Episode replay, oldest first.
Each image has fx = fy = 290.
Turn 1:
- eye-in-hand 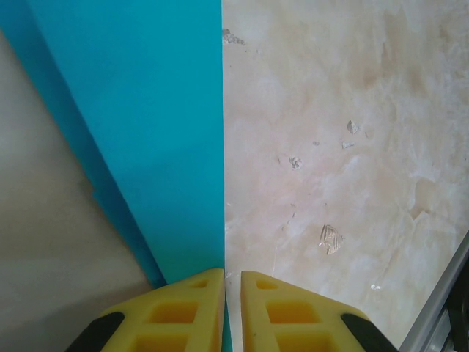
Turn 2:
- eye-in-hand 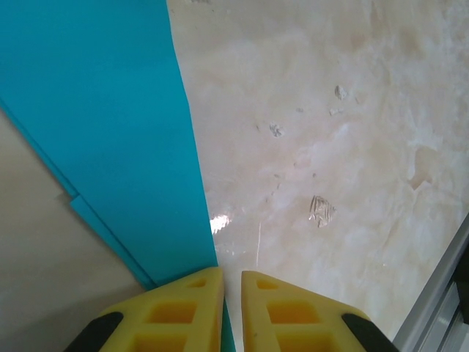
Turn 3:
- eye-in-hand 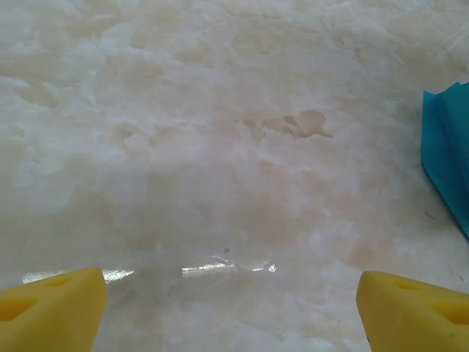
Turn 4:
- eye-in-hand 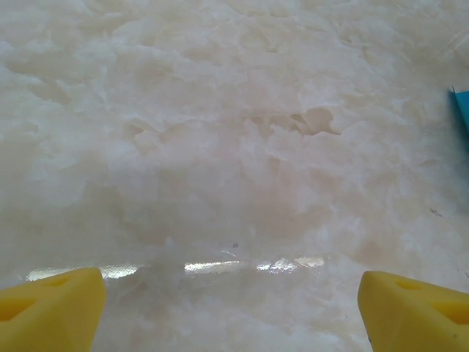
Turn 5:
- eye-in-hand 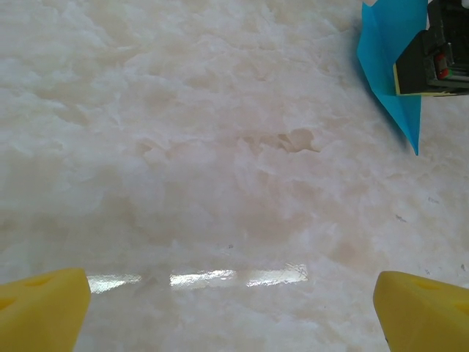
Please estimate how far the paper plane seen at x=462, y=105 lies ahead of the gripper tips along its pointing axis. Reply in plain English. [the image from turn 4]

8 inches from the fingertips.

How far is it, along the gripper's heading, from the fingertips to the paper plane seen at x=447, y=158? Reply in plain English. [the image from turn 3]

Looks like 7 inches.

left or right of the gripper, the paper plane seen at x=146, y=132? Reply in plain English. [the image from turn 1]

The paper plane seen at x=146, y=132? left.

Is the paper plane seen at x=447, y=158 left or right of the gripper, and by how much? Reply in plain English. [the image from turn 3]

8 inches to the right to line up with the paper plane seen at x=447, y=158.

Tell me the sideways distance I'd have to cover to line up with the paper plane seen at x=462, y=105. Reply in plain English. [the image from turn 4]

Should be 9 inches to the right.

